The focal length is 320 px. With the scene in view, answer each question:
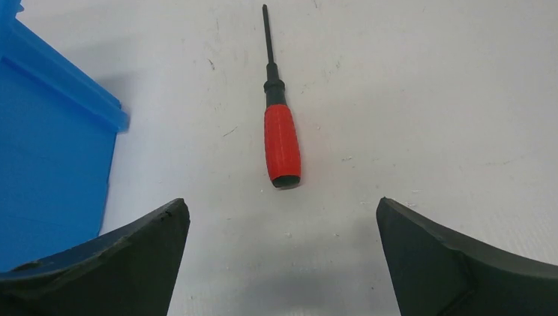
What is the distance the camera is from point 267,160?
0.696 feet

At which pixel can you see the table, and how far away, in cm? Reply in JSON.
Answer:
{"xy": [455, 97], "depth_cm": 21.5}

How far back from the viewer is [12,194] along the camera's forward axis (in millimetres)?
178

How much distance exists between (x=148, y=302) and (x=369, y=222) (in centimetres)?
13.6

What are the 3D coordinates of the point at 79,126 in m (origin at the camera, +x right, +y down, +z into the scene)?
(-0.141, -0.022, 0.231)

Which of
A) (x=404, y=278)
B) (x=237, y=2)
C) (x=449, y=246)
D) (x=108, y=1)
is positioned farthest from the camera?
(x=108, y=1)

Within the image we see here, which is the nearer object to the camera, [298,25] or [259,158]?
[259,158]

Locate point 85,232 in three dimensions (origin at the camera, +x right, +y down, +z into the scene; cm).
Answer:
(-13.5, 5.2, 22.6)

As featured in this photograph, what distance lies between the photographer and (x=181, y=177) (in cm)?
24.2

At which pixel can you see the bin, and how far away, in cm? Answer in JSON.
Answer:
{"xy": [35, 173], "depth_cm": 19.3}

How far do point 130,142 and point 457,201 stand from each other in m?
0.24

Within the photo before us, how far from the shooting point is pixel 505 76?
0.21 metres

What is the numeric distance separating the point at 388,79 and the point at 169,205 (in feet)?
0.57

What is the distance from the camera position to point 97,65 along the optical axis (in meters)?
0.31

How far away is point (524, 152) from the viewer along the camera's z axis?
0.628 ft

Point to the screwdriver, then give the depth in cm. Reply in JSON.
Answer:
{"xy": [273, 96], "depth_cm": 23.8}

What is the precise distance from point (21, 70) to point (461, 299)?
0.24m

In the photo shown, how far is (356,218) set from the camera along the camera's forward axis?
0.20m

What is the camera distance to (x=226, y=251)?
0.701 feet

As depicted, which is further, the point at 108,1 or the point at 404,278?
the point at 108,1
